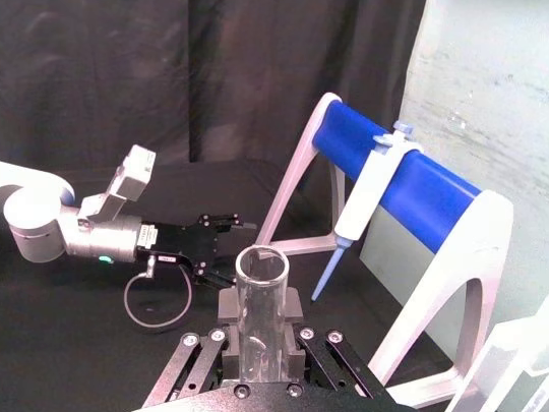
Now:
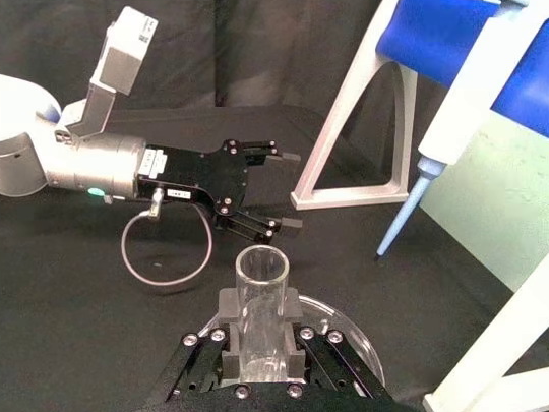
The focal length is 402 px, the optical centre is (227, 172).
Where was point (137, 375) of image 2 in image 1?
[139, 396]
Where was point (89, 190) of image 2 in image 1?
[100, 258]
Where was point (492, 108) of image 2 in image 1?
[380, 203]
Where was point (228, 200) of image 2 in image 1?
[203, 264]
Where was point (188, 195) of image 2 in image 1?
[174, 260]
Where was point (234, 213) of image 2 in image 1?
[208, 273]
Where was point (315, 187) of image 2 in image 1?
[272, 239]
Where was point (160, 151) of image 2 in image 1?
[152, 226]
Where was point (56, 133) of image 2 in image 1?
[78, 220]
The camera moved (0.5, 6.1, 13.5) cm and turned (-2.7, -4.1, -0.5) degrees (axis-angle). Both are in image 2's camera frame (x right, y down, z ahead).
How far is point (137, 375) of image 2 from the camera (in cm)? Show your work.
Match in image 1: (139, 396)
Lens distortion: small
Corrected for the turn = (139, 396) rotated by (2.7, 4.1, 0.5) degrees = (169, 369)
Shift in x = 169 - 137 = 32 px
Pixels from centre = 169 - 227 = -58 px
Depth = (focal length * move right - pixels from centre * move ahead) / shift = (402 * 0.5 - (-58) * 13.5) / 32 = (201 - (-783)) / 32 = 984 / 32 = 30.8 cm
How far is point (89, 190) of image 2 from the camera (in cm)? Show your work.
Match in image 1: (100, 258)
Lens distortion: small
Corrected for the turn = (100, 258) rotated by (2.7, 4.1, 0.5) degrees = (131, 236)
Shift in y = 236 - 190 = 46 px
Pixels from centre = 236 - 172 = 64 px
Depth = (focal length * move down - pixels from centre * move ahead) / shift = (402 * 6.1 - 64 * 13.5) / 46 = (2452.2 - 864) / 46 = 1588.2 / 46 = 34.5 cm
